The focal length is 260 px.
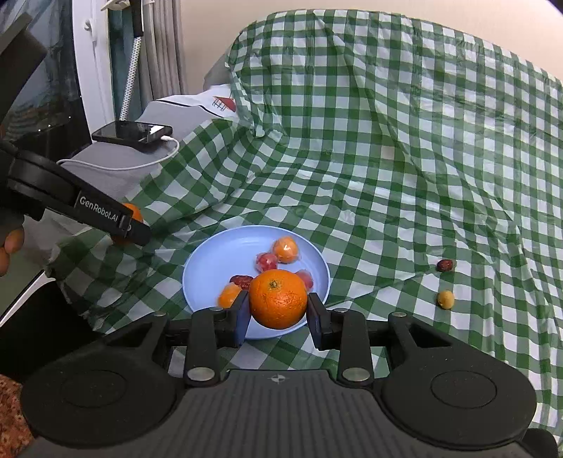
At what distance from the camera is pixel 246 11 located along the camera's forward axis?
685 mm

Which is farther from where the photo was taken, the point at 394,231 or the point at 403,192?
the point at 403,192

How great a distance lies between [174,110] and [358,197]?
1.439 ft

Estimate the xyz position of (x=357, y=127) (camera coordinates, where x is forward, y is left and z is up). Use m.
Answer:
(0.590, -0.192, 0.264)

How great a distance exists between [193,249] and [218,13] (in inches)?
36.52

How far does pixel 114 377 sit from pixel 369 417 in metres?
0.06

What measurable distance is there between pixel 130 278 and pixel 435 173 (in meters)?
0.61

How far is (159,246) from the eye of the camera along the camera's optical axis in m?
0.40

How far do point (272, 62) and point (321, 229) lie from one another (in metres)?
0.48

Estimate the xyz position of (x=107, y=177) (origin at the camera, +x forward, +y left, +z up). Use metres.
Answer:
(0.320, 0.252, 0.086)

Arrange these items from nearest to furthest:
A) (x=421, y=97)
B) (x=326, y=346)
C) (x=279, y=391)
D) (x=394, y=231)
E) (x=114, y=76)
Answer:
(x=279, y=391), (x=326, y=346), (x=394, y=231), (x=421, y=97), (x=114, y=76)

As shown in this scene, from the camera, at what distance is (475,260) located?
15.00 inches

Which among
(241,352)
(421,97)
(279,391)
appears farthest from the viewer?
(421,97)

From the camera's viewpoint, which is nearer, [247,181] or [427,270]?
[427,270]

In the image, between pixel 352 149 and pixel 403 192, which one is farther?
pixel 352 149

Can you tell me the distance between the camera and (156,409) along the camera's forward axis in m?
0.04

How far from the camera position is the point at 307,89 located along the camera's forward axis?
609 millimetres

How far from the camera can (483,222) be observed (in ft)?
1.45

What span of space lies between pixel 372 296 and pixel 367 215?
19.6 centimetres

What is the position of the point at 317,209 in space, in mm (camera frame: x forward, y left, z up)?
(506, -74, 51)

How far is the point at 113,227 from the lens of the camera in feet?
0.42

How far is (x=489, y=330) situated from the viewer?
10.71 inches

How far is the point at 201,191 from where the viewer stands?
17.32 inches
